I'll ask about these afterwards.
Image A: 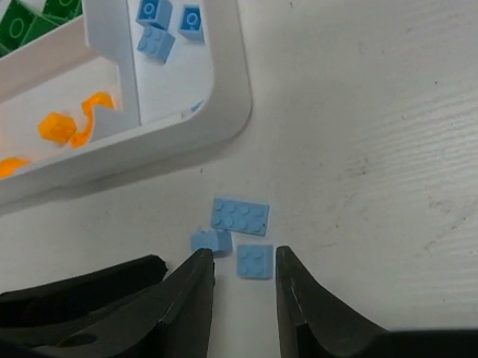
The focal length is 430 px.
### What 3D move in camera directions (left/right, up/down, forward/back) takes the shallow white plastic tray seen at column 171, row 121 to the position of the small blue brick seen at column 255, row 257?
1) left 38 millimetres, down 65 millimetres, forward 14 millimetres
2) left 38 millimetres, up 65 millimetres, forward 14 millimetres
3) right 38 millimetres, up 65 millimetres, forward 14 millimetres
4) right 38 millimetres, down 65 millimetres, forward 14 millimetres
4) right 38 millimetres, down 65 millimetres, forward 14 millimetres

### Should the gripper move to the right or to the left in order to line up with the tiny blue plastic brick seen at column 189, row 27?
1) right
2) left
2) left

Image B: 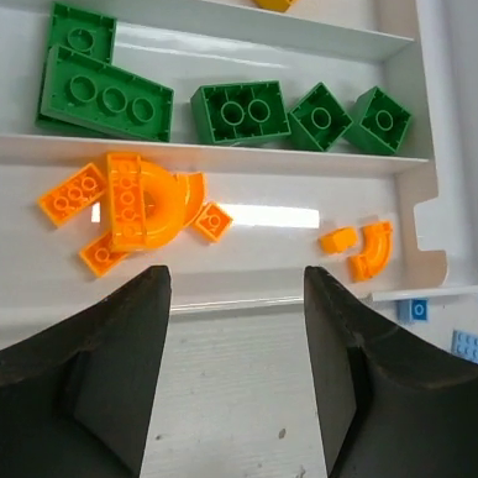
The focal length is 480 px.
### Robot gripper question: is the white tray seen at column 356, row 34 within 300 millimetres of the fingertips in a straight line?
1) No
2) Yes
2) Yes

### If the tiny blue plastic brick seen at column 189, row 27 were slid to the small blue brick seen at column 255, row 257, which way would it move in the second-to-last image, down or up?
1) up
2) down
2) down

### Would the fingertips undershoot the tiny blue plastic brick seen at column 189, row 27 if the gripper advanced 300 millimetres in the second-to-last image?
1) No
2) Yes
1) No

